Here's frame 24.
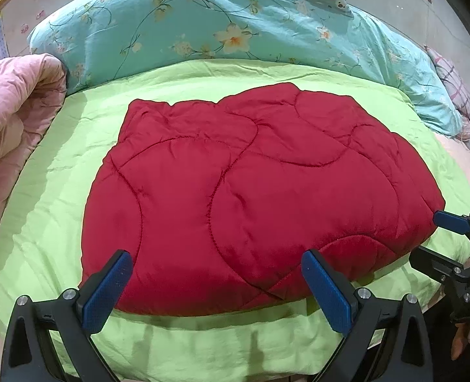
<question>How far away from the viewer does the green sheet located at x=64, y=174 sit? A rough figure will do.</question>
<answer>Around 29 centimeters.</answer>
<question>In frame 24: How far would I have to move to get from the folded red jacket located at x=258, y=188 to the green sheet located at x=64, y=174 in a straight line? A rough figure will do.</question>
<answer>Around 37 centimeters.</answer>
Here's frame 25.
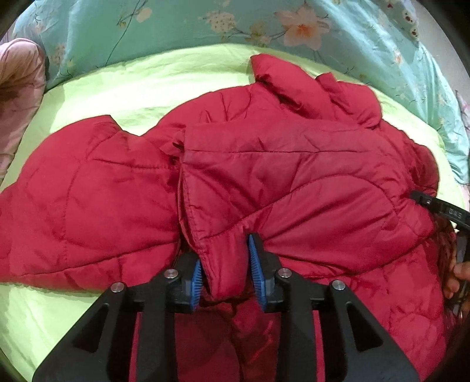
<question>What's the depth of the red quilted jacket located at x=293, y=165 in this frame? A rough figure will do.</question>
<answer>Around 12 centimeters.</answer>
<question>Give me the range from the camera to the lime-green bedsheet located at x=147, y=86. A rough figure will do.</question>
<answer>It's roughly 22 centimeters from the lens.</answer>
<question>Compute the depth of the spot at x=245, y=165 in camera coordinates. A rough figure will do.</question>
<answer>I'd estimate 11 centimeters.</answer>
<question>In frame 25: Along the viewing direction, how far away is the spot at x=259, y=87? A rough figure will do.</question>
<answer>Close to 21 centimeters.</answer>
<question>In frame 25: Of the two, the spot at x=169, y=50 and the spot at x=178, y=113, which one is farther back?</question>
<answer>The spot at x=169, y=50.</answer>
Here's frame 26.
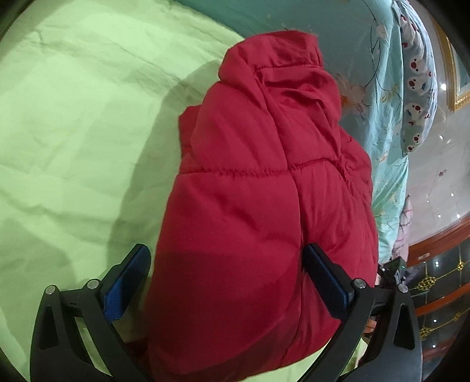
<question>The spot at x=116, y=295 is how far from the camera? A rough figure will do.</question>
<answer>Looks like 6 centimeters.</answer>
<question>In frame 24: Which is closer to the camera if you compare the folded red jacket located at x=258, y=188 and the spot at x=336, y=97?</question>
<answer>The folded red jacket located at x=258, y=188 sits closer.</answer>
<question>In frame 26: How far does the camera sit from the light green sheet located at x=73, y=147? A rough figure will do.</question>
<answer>Depth: 8 centimeters.</answer>
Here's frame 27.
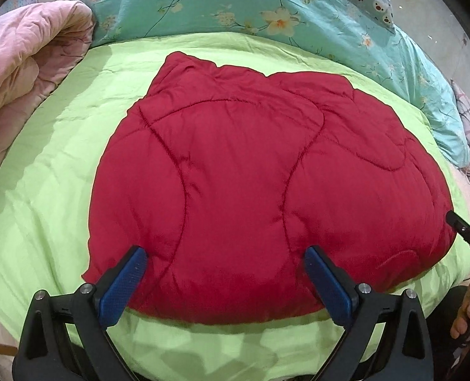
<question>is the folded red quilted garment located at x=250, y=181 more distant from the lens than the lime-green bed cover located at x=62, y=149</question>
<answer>Nope</answer>
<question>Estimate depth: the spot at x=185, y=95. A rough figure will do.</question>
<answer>I'd say 15 centimeters.</answer>
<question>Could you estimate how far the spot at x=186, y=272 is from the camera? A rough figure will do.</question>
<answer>I'd say 9 centimeters.</answer>
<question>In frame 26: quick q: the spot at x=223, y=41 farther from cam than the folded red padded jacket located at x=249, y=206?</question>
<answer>Yep</answer>
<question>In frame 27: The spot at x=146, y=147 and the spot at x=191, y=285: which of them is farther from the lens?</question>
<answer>It's the spot at x=146, y=147.</answer>
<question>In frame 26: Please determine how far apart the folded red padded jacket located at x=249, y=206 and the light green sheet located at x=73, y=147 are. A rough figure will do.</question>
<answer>My estimate is 11 centimeters.</answer>
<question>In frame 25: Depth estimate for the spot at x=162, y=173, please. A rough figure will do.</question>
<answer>It's about 11 centimeters away.</answer>
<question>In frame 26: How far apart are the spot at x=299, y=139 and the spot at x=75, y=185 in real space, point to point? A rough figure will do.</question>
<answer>They're about 13 centimeters apart.</answer>
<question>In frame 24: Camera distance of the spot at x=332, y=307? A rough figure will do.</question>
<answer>Roughly 7 centimeters from the viewpoint.</answer>
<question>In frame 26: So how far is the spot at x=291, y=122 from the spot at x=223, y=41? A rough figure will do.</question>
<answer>I'd say 18 centimeters.</answer>
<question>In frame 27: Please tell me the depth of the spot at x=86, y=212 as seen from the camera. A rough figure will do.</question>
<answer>Depth: 16 centimeters.</answer>
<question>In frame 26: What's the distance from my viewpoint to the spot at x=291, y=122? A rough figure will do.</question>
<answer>It's 10 centimeters away.</answer>
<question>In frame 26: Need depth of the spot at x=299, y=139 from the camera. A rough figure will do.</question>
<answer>It's 10 centimeters away.</answer>
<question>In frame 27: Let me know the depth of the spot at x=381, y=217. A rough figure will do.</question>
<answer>Approximately 11 centimeters.</answer>
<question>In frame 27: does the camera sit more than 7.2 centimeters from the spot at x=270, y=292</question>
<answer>Yep</answer>
